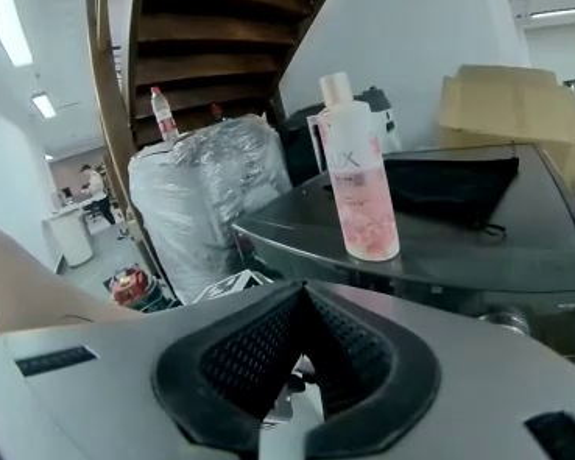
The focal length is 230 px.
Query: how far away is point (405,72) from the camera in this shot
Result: 1.103 metres
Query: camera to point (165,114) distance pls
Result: 0.814 metres
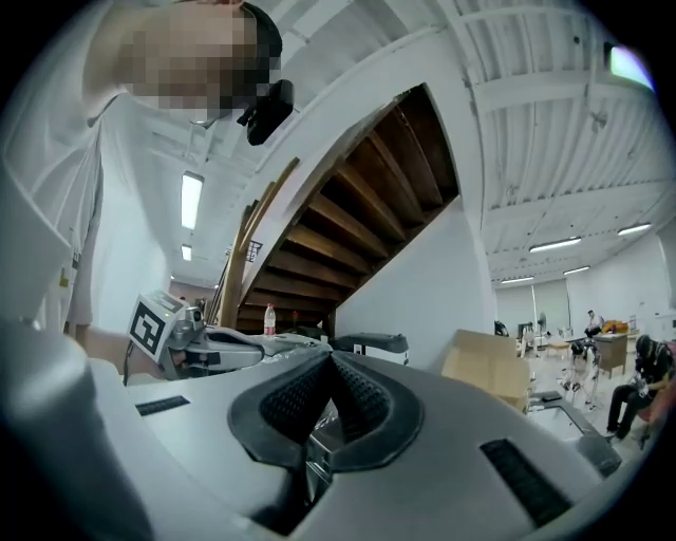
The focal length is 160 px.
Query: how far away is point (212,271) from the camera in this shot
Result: 4.208 metres
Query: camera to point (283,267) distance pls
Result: 1.244 metres
